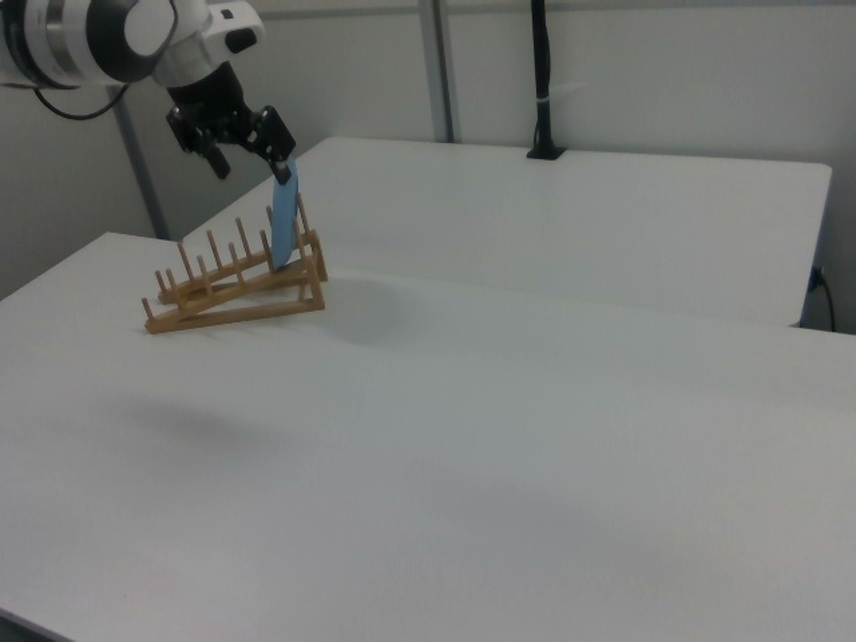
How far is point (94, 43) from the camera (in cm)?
72.0
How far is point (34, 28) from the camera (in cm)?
73.4
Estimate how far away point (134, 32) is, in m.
0.737
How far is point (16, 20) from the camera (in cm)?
74.1
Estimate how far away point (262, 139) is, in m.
0.954
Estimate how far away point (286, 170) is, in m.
0.982
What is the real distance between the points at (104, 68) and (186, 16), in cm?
12.4
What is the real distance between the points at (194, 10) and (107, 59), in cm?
13.5
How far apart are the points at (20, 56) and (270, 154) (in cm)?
28.3
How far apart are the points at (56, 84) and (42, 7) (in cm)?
7.6
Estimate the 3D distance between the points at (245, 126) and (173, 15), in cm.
16.9
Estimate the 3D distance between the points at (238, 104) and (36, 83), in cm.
21.0
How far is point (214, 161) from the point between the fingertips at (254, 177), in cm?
5.2
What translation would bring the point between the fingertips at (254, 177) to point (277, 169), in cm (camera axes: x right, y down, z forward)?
3.6, -0.2, -4.2
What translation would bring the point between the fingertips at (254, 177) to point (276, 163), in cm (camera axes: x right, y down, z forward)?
3.6, -0.8, -4.8
